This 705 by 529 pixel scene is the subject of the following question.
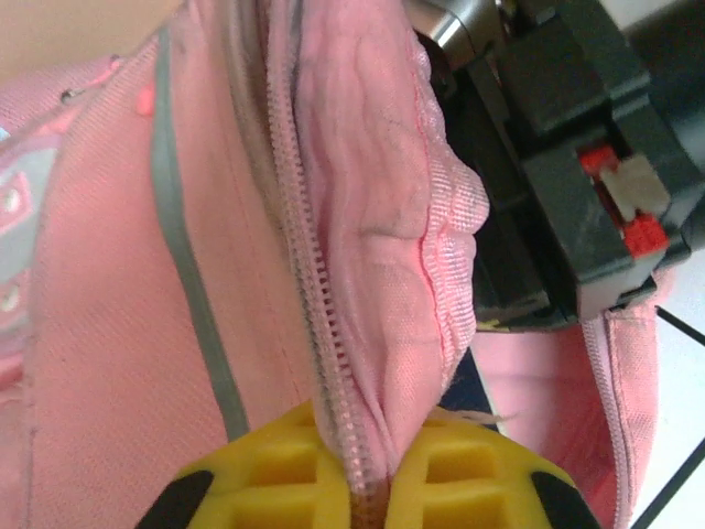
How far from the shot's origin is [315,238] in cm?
7.5

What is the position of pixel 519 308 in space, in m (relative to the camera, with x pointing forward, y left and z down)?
(0.097, -0.038, 0.009)

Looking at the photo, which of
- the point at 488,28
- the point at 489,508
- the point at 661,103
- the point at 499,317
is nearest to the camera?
the point at 489,508

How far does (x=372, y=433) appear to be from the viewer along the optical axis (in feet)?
0.21

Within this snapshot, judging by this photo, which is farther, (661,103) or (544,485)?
(661,103)

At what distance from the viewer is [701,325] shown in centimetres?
18.1

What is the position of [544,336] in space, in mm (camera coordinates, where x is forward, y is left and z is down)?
(189, -85, 30)

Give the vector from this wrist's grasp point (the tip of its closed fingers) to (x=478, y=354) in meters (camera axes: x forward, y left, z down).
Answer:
(0.105, -0.057, 0.006)

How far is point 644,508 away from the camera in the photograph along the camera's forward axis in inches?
6.47

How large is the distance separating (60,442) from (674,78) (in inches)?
9.13

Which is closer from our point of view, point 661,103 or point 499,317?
point 661,103

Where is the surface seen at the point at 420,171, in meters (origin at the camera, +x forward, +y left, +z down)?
(0.077, -0.012, -0.017)

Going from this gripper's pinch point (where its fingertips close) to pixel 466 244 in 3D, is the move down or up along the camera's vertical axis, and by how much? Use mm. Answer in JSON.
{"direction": "up", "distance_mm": 39}

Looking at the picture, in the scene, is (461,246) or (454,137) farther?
(454,137)

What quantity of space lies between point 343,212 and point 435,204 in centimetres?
1.6

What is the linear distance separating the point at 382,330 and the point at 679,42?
0.08 m

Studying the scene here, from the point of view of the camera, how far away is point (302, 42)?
0.279 ft

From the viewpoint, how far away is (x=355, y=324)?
0.232ft

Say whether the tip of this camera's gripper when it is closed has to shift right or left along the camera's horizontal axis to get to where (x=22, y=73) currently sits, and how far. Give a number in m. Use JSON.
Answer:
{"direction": "left", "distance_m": 0.235}

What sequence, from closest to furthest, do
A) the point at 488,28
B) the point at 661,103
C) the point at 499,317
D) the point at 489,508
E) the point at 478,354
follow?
the point at 489,508 < the point at 661,103 < the point at 499,317 < the point at 488,28 < the point at 478,354

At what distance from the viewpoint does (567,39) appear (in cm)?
7.2

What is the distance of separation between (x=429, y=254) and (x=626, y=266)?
3.1 cm

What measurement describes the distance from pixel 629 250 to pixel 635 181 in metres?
0.01

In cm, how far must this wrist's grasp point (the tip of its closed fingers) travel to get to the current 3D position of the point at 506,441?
3.3

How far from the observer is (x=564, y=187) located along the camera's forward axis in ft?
0.24

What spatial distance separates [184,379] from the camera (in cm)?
17.1

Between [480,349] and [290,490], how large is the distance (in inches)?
6.08
